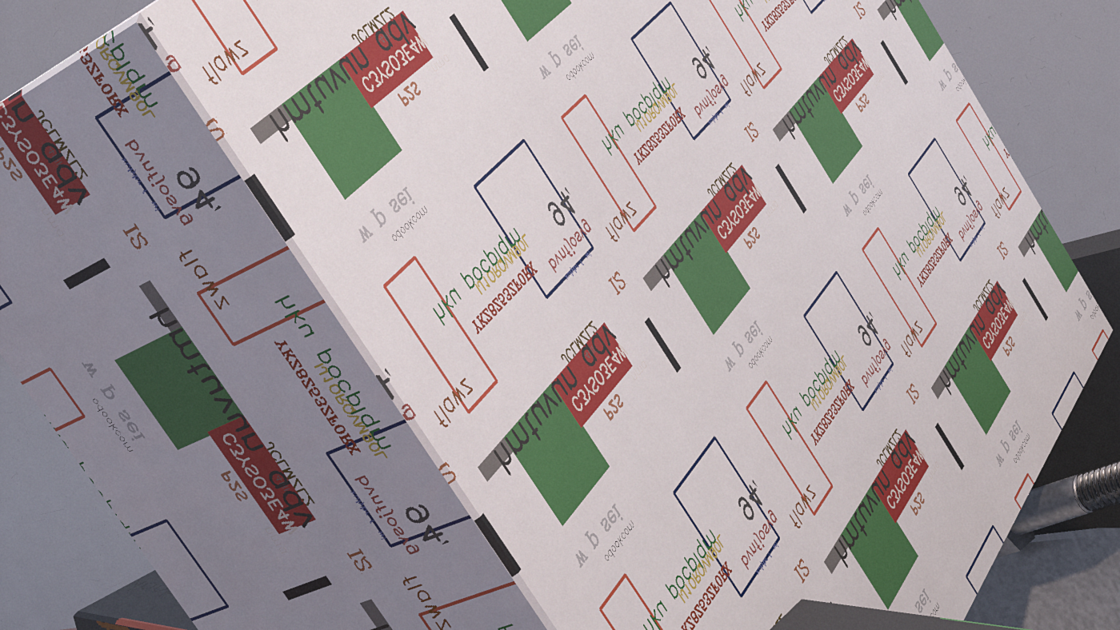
Of the two, the spot at (849,533) and the spot at (108,152), the farther is the spot at (849,533).
Of the two, the spot at (860,520) and the spot at (366,344), the farther is the spot at (860,520).
From the spot at (506,38) to the spot at (849,533) it is 10.1 centimetres.
